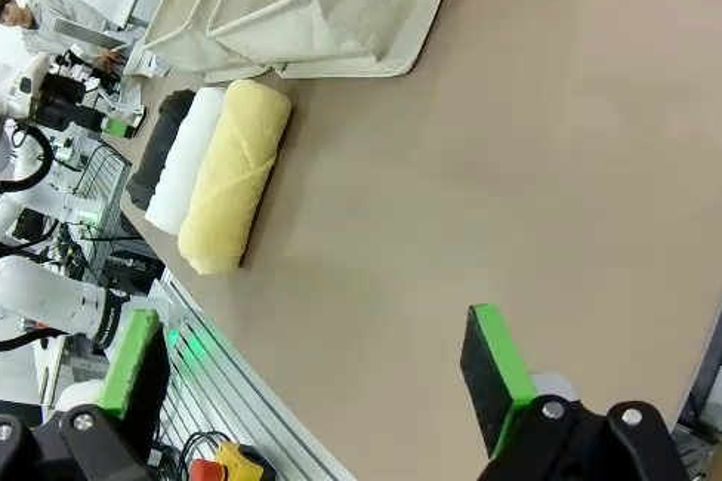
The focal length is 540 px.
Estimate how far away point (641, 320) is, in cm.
24.6
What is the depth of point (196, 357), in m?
0.942
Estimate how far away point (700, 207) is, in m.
0.238
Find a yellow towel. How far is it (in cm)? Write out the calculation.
Location: (241, 151)
Edges: (200, 273), (263, 86)
Span in pixels = √((263 − 200)² + (273 − 86)²) = 197 px
Actual span ≈ 22.1 cm
Distance from the camera = focal length × actual span / span in pixels = 540 × 22.1 / 197 = 60.6 cm
